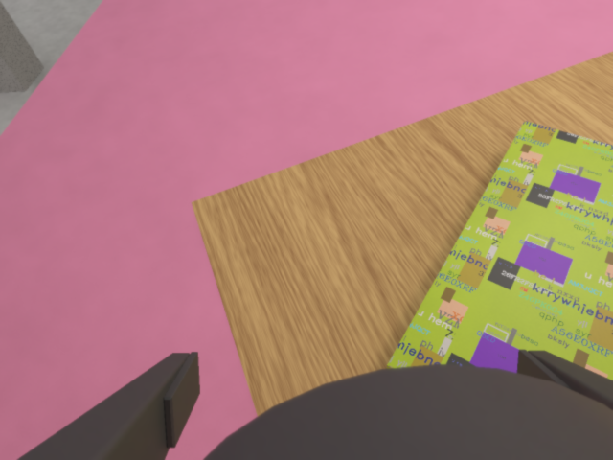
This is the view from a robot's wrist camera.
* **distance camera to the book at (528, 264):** 20.5 cm
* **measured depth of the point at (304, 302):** 23.1 cm
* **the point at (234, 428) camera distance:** 19.5 cm
